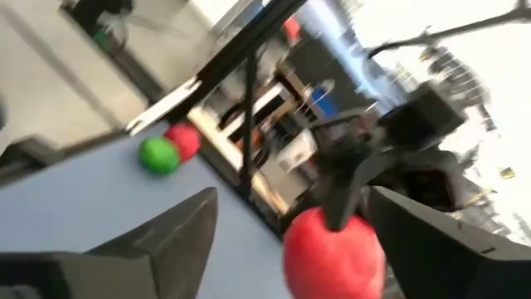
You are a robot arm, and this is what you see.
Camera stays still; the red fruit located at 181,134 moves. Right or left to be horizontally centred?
right
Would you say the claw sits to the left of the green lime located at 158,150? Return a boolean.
false
